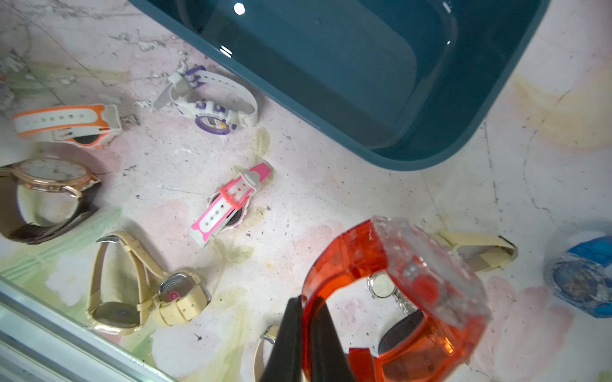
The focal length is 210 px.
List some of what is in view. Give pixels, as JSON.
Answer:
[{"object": "translucent orange-red watch", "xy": [361, 258]}]

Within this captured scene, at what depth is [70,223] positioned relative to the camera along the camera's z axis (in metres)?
0.173

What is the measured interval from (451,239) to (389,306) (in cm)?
8.3

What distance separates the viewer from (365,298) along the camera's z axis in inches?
7.94

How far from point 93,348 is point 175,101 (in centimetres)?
22.3

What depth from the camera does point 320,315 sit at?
0.260 ft

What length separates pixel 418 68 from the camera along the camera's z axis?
18.2cm

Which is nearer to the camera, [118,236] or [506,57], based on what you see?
[506,57]

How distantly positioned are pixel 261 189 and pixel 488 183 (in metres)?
0.207

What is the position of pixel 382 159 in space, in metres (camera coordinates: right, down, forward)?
(0.047, -0.015, 0.125)

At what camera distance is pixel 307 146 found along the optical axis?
0.620 ft

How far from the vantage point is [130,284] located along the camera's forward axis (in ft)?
0.634

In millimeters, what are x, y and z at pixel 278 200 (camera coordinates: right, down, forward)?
(-22, 11, 192)

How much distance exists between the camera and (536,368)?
0.213 metres

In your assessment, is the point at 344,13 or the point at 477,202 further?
the point at 477,202

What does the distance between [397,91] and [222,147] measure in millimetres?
158

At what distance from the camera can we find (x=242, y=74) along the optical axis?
0.117m

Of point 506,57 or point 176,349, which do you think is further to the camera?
point 176,349
